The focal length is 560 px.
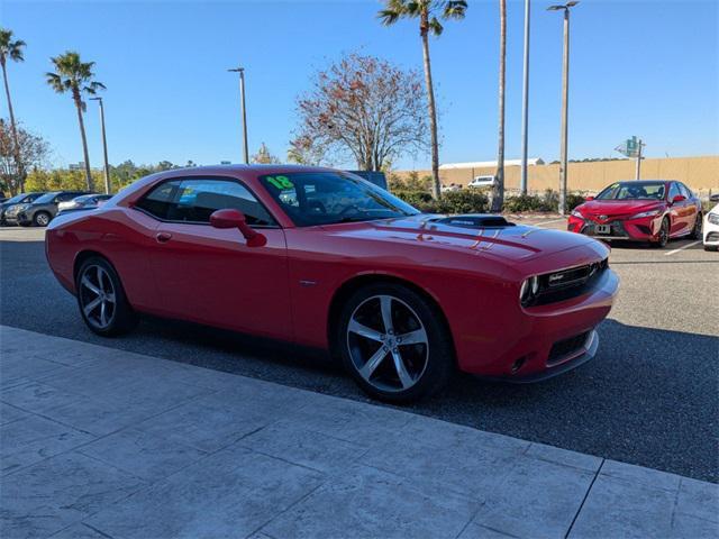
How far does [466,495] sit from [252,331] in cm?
209

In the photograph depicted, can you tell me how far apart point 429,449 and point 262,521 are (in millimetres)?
943

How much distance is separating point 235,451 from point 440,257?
1.51 m

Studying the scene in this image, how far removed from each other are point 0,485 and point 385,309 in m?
2.12

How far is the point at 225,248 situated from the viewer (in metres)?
4.04

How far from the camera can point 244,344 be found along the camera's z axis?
4184mm

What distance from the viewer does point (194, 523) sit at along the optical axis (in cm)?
227

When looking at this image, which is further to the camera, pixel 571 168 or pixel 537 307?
pixel 571 168

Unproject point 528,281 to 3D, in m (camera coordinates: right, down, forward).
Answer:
(0.92, 0.06, 3.04)

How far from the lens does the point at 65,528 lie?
7.45ft

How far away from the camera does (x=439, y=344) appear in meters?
3.19

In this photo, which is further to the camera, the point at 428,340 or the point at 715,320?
the point at 715,320

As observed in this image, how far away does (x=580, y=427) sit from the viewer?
3.11 metres

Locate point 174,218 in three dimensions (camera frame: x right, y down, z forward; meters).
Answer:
(-1.49, -0.41, 4.52)

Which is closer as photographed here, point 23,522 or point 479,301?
point 23,522

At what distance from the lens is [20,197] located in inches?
1054

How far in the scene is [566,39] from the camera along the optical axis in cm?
2175

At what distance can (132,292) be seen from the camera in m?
4.83

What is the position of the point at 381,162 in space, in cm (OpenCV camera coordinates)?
(112, -548, 2872)

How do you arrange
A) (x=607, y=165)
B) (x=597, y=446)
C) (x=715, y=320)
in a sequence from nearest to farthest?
(x=597, y=446) < (x=715, y=320) < (x=607, y=165)

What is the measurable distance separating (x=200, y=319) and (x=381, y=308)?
167cm

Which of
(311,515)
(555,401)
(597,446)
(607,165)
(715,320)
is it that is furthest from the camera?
(607,165)

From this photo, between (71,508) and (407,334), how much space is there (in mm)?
1887
